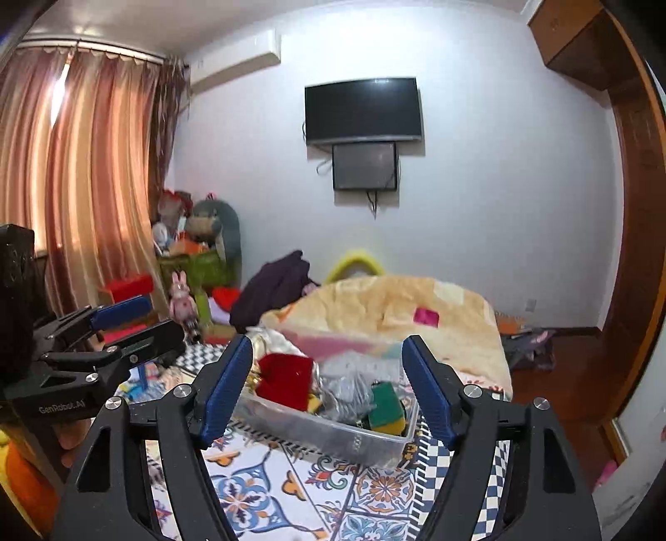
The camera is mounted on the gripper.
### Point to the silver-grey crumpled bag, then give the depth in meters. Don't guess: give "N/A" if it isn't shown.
(345, 391), 0.27 metres

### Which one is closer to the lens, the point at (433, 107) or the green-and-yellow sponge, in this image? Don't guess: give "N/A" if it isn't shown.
green-and-yellow sponge

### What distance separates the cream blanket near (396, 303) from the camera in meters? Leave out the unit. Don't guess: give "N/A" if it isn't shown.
0.84

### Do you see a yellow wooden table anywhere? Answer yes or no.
no

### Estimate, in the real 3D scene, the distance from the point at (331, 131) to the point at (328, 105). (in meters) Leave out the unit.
0.19

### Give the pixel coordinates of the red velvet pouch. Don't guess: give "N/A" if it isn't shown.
(285, 379)

